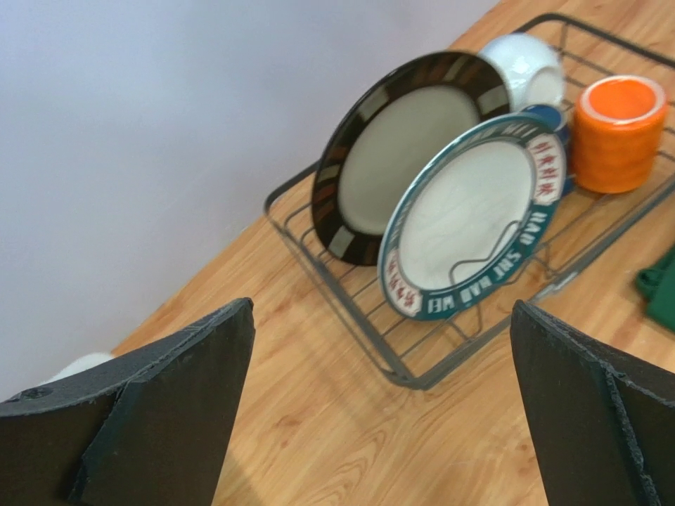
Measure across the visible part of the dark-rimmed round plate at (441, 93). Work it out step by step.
Actual size ≈ 20.2 cm
Opposite edges: (318, 237), (477, 56)
Size in pixels = √((477 − 318)² + (237 − 56)²) = 241 px
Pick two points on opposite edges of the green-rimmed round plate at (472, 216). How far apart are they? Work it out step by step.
Actual size ≈ 19.3 cm
Opposite edges: (394, 307), (549, 128)
Size in pixels = √((549 − 394)² + (307 − 128)²) = 237 px
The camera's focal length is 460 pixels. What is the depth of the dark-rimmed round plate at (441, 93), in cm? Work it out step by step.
Depth = focal length × actual size / size in pixels = 460 × 20.2 / 241 = 38.6 cm
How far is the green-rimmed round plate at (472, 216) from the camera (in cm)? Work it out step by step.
Depth = focal length × actual size / size in pixels = 460 × 19.3 / 237 = 37.5 cm
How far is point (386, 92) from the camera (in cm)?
35.1
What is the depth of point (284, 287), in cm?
53.9
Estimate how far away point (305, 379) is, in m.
0.469
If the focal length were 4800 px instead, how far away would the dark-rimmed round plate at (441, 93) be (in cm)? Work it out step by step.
Depth = focal length × actual size / size in pixels = 4800 × 20.2 / 241 = 402.3 cm
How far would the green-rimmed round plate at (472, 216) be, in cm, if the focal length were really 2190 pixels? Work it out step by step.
Depth = focal length × actual size / size in pixels = 2190 × 19.3 / 237 = 178.3 cm
